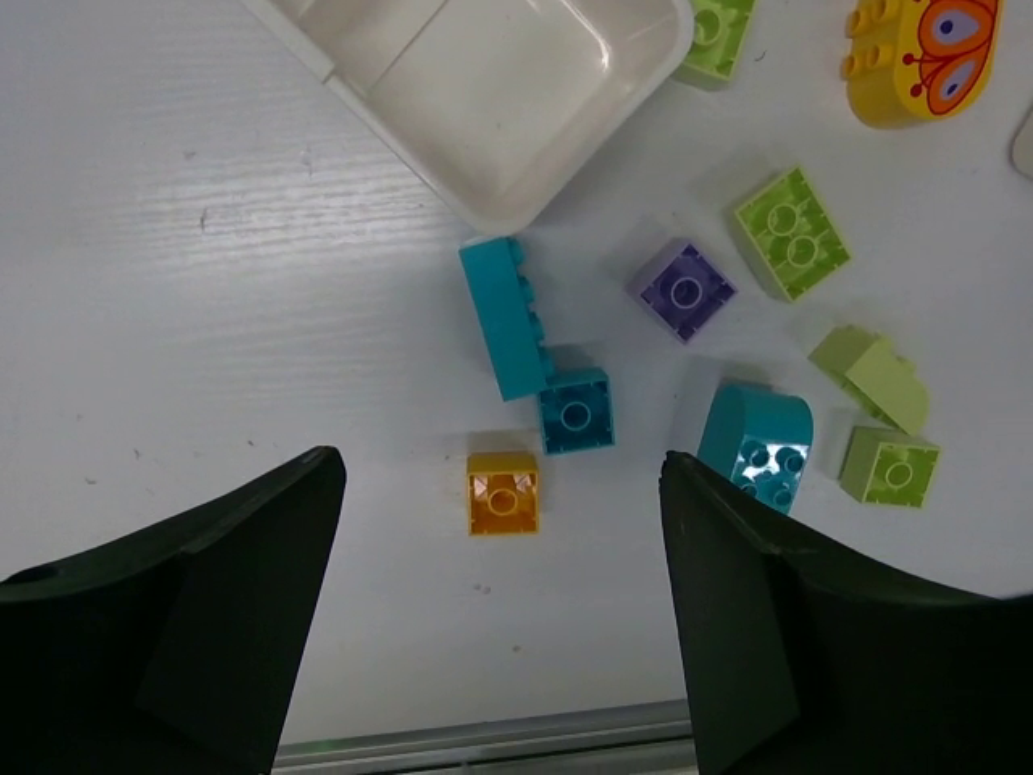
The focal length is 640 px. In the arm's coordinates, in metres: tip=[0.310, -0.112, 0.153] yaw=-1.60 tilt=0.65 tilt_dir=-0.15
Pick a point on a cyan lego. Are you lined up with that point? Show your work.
Cyan lego: pixel (759, 435)
Spot straight below the gripper: (476, 358)
Offset right in the picture ~ 0.115 m
Offset up in the picture ~ -0.027 m
Picture right, in the arm's axes = (cos(yaw), sin(yaw)) = (cos(-1.60), sin(-1.60)) = (-0.029, -1.000)
Picture up, in the arm's axes = (-sin(yaw), cos(yaw)) = (1.000, -0.029)
Move = offset right * picture right + offset up * picture up = 0.115 * (-0.029, -1.000) + (-0.027) * (1.000, -0.029) = (-0.030, -0.114) m
Goal = tip + move = (0.310, -0.112) + (-0.030, -0.114) = (0.280, -0.226) m
Length of the move = sqrt((-0.030)**2 + (-0.114)**2) = 0.118 m
Lined up (within 0.02 m)? 0.118 >= 0.02, so no
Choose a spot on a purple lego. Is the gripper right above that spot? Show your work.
Purple lego: pixel (680, 286)
Spot straight below the gripper: (476, 358)
Offset right in the picture ~ 0.083 m
Offset up in the picture ~ 0.032 m
Picture right, in the arm's axes = (cos(yaw), sin(yaw)) = (cos(-1.60), sin(-1.60)) = (-0.029, -1.000)
Picture up, in the arm's axes = (-sin(yaw), cos(yaw)) = (1.000, -0.029)
Move = offset right * picture right + offset up * picture up = 0.083 * (-0.029, -1.000) + 0.032 * (1.000, -0.029) = (0.030, -0.084) m
Goal = tip + move = (0.310, -0.112) + (0.030, -0.084) = (0.340, -0.196) m
Length of the move = sqrt(0.030**2 + (-0.084)**2) = 0.089 m
Lined up (within 0.02 m)? 0.089 >= 0.02, so no
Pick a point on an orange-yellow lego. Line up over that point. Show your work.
Orange-yellow lego: pixel (920, 60)
Spot straight below the gripper: (476, 358)
Offset right in the picture ~ 0.165 m
Offset up in the picture ~ 0.117 m
Picture right, in the arm's axes = (cos(yaw), sin(yaw)) = (cos(-1.60), sin(-1.60)) = (-0.029, -1.000)
Picture up, in the arm's axes = (-sin(yaw), cos(yaw)) = (1.000, -0.029)
Move = offset right * picture right + offset up * picture up = 0.165 * (-0.029, -1.000) + 0.117 * (1.000, -0.029) = (0.112, -0.168) m
Goal = tip + move = (0.310, -0.112) + (0.112, -0.168) = (0.422, -0.280) m
Length of the move = sqrt(0.112**2 + (-0.168)**2) = 0.202 m
Already lined up (within 0.02 m)? 0.202 >= 0.02, so no
